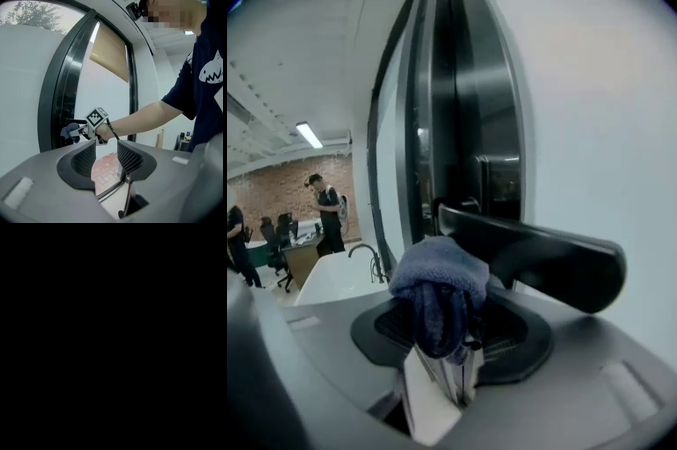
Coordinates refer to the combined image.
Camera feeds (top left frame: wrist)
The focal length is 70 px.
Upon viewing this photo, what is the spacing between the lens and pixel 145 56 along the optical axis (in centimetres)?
76.9

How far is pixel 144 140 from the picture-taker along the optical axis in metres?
0.77

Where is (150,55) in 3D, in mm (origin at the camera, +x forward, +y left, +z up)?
(727, -598, 821)

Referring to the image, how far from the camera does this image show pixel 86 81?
16.49 inches

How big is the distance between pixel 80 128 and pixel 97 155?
0.37m

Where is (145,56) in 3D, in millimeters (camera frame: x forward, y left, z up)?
(768, -529, 825)

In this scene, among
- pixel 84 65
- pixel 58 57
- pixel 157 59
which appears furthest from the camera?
pixel 157 59

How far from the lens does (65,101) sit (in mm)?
306

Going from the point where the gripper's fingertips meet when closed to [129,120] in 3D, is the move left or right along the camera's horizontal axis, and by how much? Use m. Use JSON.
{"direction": "right", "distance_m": 0.076}

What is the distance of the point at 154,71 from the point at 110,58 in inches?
23.86

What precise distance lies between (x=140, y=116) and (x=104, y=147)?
44.8 centimetres

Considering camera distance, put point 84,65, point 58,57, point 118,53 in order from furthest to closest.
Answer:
point 118,53 > point 84,65 > point 58,57

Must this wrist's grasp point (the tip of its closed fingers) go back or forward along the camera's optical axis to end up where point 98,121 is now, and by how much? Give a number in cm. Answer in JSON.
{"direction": "forward", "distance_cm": 14.1}

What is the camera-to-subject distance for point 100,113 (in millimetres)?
256

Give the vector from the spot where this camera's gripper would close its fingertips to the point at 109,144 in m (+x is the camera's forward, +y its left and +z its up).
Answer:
(0.467, 0.012, -0.261)

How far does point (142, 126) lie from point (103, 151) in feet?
1.47

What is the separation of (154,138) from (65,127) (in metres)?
0.91

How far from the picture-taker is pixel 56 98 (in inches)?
9.89

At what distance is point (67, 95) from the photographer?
0.32 m

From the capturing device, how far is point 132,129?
0.26 metres

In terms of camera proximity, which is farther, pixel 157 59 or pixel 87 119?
pixel 157 59

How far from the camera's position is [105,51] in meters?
0.51

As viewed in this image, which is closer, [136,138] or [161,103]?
[161,103]

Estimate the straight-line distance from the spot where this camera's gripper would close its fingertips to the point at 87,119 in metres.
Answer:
0.17

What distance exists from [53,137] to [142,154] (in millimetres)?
369

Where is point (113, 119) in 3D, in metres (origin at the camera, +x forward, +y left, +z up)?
(0.630, -0.024, -0.078)

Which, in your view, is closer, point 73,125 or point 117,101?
point 73,125
